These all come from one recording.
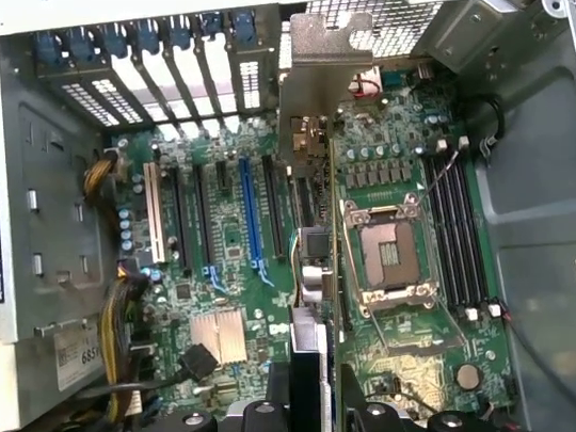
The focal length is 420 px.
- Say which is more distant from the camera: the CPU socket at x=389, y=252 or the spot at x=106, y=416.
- the CPU socket at x=389, y=252
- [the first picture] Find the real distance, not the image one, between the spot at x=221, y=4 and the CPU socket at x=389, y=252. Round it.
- roughly 24 cm
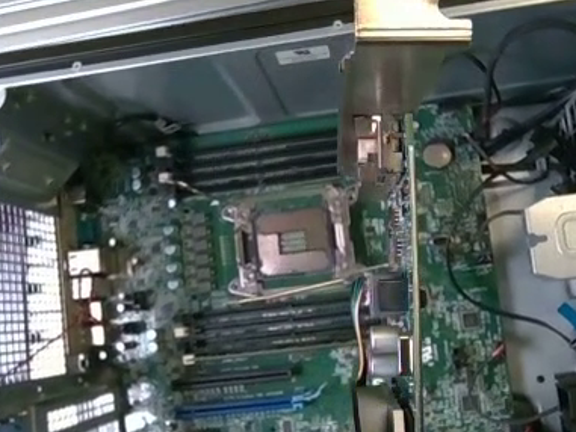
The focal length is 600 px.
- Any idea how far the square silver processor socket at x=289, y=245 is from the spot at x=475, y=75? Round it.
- roughly 18 cm
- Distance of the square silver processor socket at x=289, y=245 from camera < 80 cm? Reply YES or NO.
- YES
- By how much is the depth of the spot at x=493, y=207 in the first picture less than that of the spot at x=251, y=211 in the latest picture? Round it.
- 8 cm
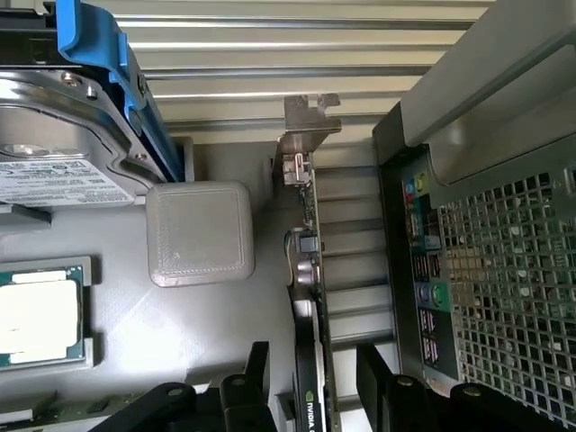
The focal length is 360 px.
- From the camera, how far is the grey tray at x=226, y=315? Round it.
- roughly 23 cm
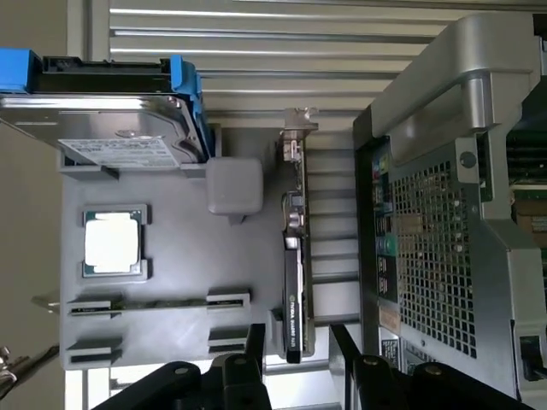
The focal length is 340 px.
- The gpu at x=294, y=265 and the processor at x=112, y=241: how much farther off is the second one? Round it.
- roughly 5 cm
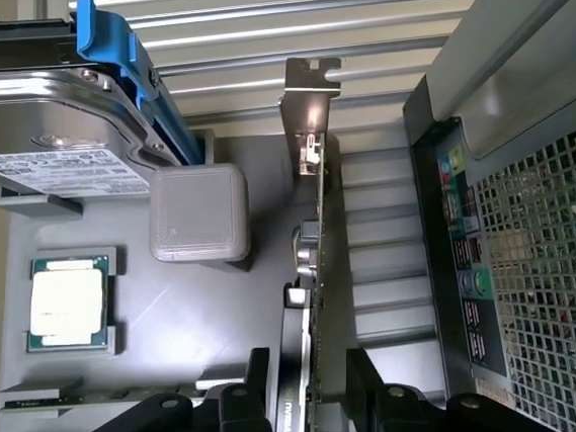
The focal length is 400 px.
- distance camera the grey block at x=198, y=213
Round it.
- roughly 11 cm
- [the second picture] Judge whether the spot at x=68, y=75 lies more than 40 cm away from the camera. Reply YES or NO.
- NO
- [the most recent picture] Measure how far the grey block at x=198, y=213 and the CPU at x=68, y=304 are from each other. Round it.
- roughly 17 cm
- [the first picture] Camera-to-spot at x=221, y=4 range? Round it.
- roughly 23 cm
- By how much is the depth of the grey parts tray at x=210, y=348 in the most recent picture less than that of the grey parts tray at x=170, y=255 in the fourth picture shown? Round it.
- 5 cm
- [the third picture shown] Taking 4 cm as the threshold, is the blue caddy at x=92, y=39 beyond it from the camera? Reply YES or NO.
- YES
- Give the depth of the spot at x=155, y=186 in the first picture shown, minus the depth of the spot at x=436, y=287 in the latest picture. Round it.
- 12 cm
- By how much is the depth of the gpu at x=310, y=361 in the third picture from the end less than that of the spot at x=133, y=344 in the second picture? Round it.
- 30 cm
